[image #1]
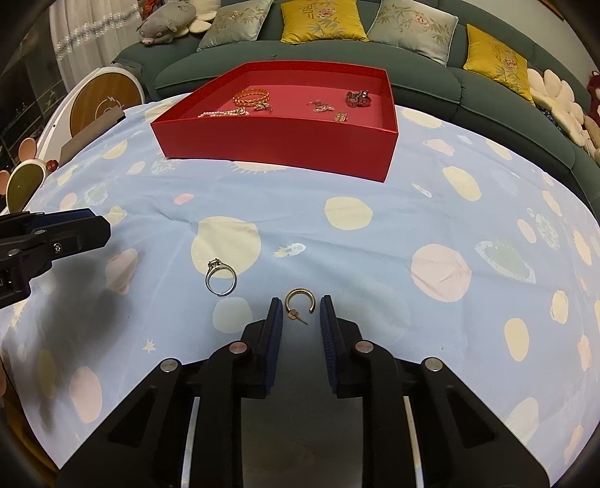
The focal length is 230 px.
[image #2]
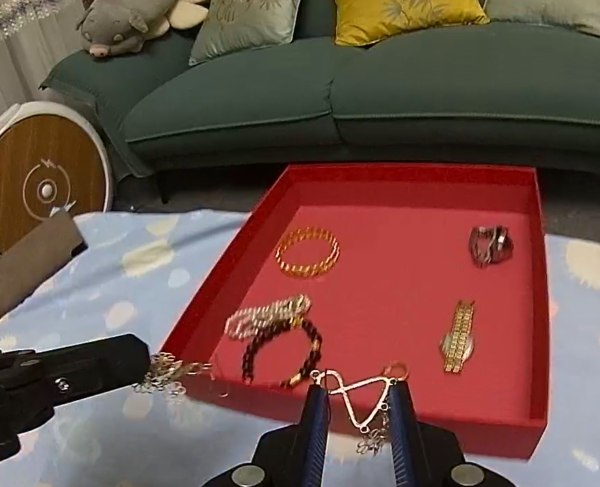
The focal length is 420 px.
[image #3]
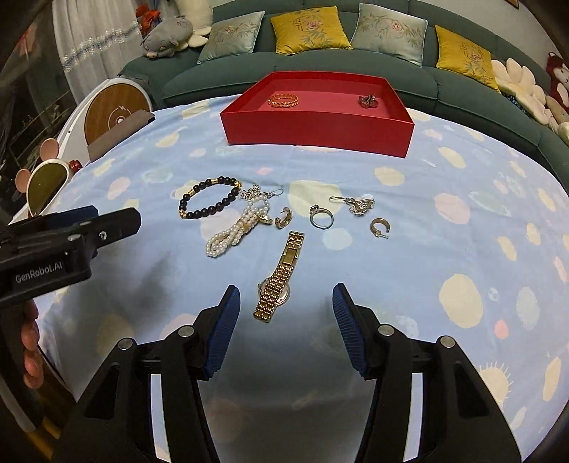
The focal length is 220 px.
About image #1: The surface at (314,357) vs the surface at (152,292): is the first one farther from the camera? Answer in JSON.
{"value": false}

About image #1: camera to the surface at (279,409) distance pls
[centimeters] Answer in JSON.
{"value_cm": 9.4}

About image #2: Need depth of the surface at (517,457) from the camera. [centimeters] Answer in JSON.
{"value_cm": 18.7}

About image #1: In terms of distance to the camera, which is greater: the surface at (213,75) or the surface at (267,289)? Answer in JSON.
{"value": "surface at (213,75)"}

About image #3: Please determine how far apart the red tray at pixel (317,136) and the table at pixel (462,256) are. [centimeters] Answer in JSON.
{"value_cm": 20.6}

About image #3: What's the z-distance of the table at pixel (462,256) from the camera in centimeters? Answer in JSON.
{"value_cm": 14.6}

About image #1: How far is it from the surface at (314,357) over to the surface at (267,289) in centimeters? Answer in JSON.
{"value_cm": 4.8}

